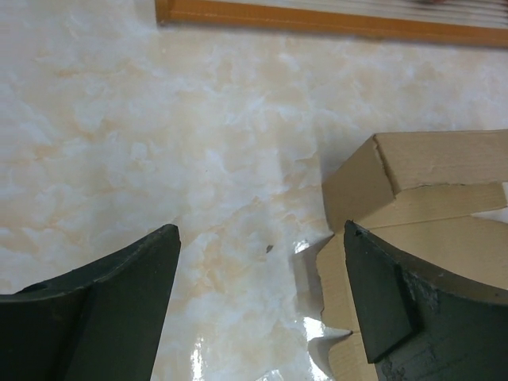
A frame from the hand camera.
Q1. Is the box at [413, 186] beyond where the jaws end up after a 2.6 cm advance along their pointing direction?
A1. Yes.

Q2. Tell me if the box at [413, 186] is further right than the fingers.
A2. Yes.

